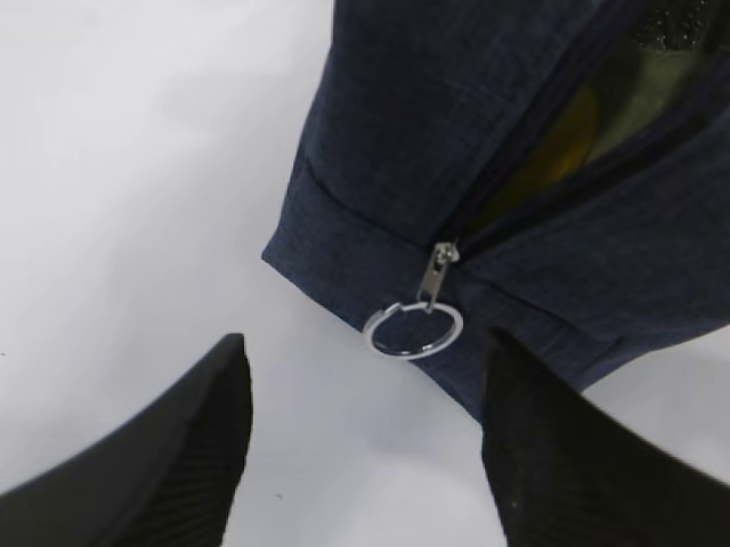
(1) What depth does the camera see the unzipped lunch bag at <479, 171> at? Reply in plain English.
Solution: Along the camera's viewing axis, the unzipped lunch bag at <479, 171> is 0.128 metres out.
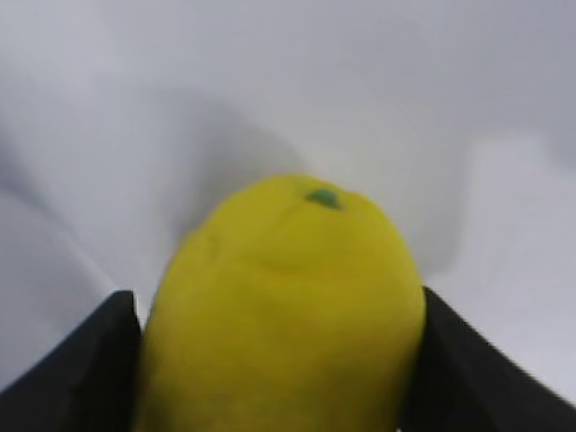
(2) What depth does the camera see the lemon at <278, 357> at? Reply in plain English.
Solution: Along the camera's viewing axis, the lemon at <278, 357> is 0.092 metres out.
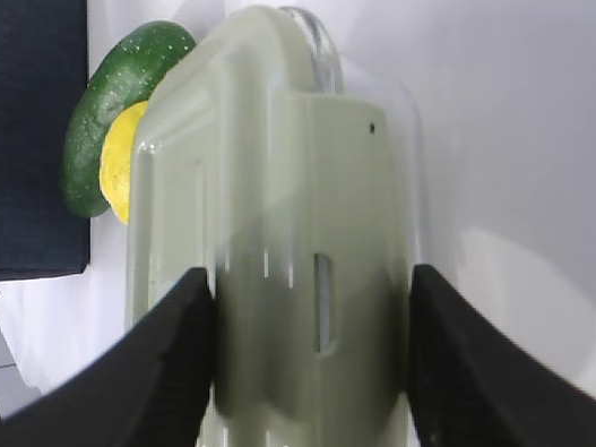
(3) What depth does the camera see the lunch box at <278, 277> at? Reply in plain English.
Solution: Along the camera's viewing axis, the lunch box at <278, 277> is 0.103 metres out.
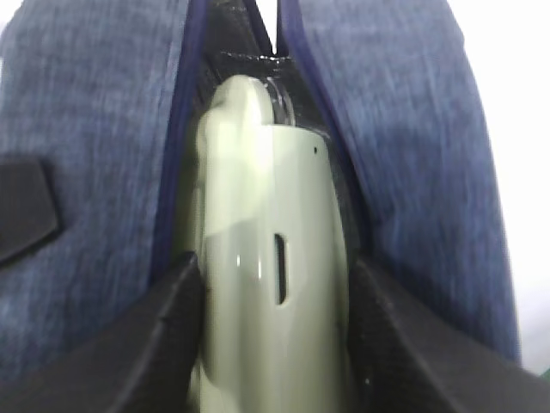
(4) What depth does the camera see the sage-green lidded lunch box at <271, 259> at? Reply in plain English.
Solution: Along the camera's viewing axis, the sage-green lidded lunch box at <271, 259> is 0.097 metres out.
